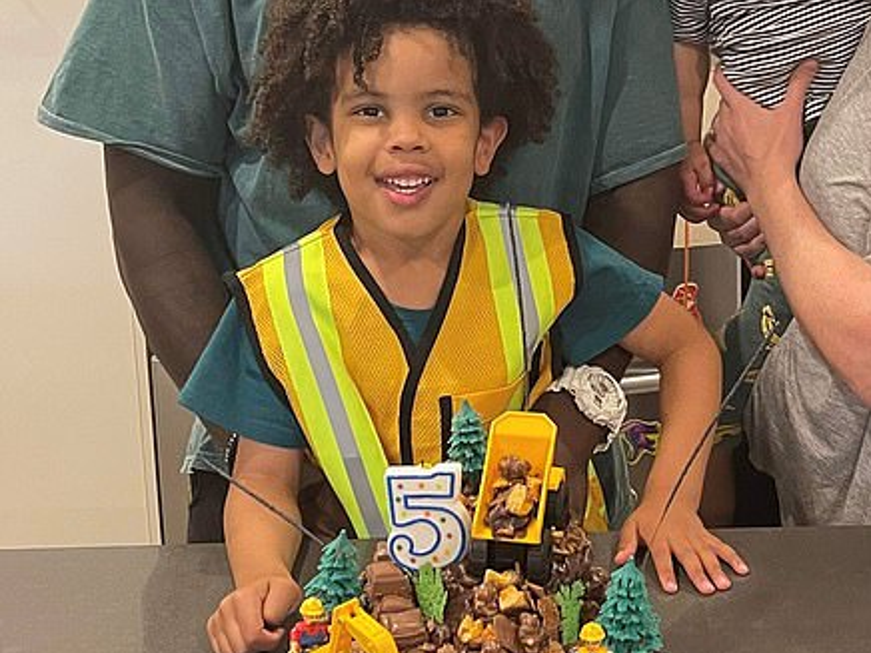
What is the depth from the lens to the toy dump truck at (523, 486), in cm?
97.3
